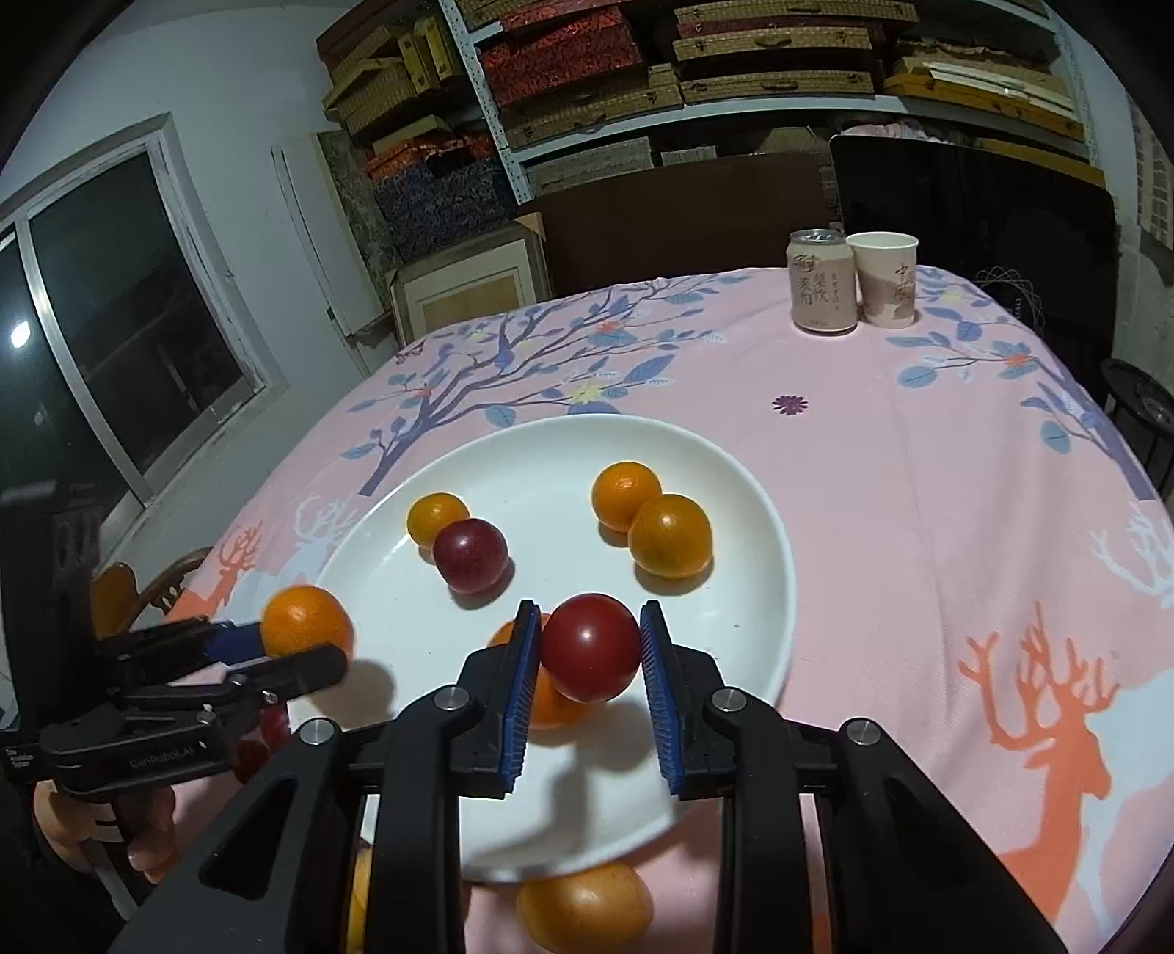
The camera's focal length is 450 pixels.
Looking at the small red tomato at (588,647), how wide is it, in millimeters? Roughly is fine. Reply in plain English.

Best guess: 27mm.

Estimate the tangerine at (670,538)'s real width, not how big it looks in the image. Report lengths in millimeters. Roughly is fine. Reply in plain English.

36mm wide.

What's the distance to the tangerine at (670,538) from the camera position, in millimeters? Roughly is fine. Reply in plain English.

189mm from the camera.

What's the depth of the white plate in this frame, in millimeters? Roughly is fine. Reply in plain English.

I'd estimate 140mm.

